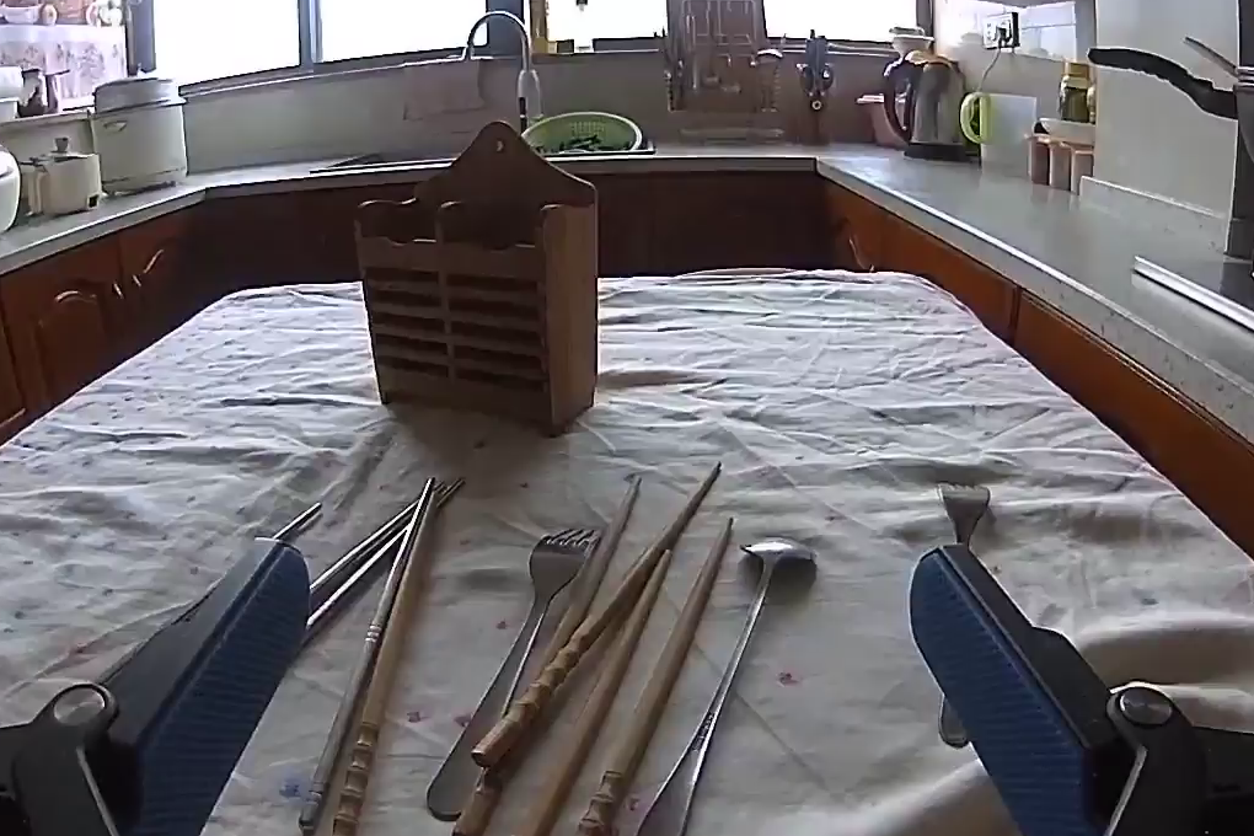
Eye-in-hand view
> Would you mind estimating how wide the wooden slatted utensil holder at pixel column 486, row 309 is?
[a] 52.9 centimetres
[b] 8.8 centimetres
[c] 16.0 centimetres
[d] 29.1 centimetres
c
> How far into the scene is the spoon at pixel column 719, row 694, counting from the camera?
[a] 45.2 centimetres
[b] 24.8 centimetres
b
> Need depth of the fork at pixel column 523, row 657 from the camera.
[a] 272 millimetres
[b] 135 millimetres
a
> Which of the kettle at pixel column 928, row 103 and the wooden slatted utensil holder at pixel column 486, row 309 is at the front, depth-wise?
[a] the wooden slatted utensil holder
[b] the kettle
a
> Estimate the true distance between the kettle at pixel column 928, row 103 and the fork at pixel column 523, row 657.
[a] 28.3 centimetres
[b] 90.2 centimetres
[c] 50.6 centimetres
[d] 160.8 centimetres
d
